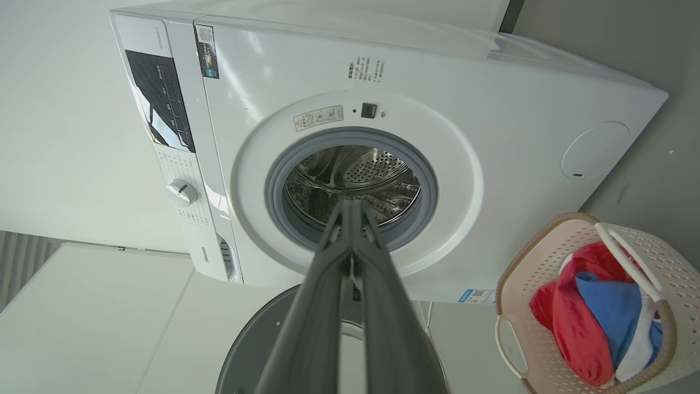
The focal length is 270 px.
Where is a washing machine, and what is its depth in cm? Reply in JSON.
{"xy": [317, 104], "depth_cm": 40.8}
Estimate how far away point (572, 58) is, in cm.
47.8
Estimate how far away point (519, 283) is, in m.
0.555
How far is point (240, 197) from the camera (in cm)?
53.1
